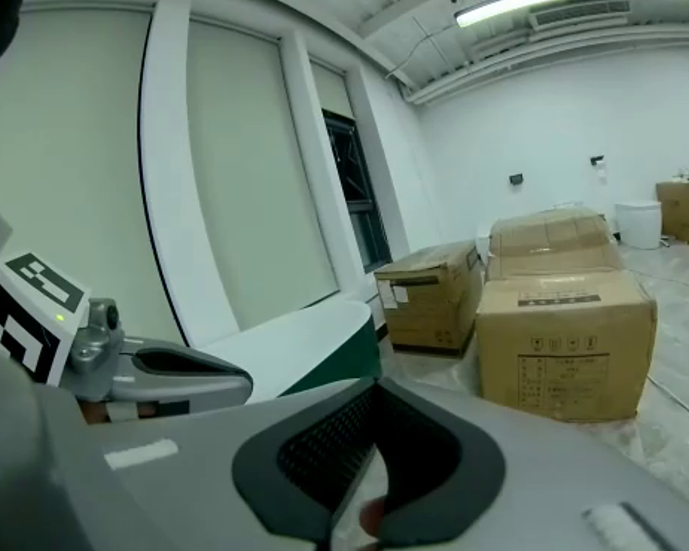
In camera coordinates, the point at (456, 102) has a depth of 2.255 m.
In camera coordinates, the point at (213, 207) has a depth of 1.031 m.
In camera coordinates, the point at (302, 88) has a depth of 1.276 m.
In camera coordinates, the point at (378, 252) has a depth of 2.206 m.
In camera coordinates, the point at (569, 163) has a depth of 1.642 m.
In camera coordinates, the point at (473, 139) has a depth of 2.284 m.
